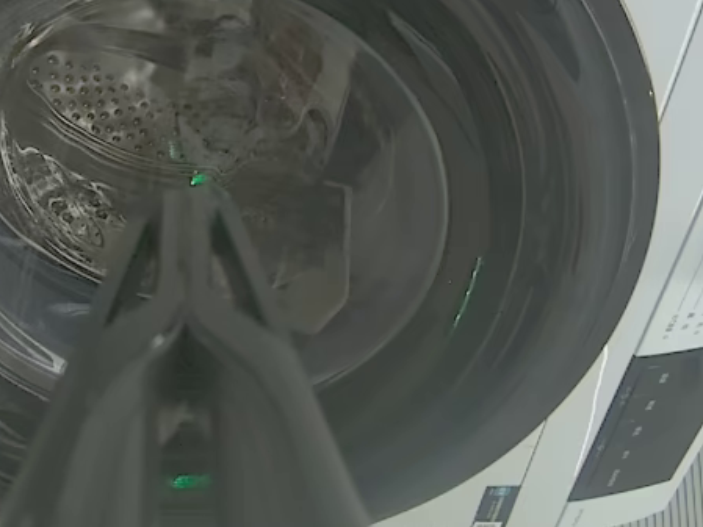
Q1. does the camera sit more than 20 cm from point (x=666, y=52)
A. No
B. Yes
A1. B. Yes

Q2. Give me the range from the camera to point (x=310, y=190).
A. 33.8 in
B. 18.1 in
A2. B. 18.1 in

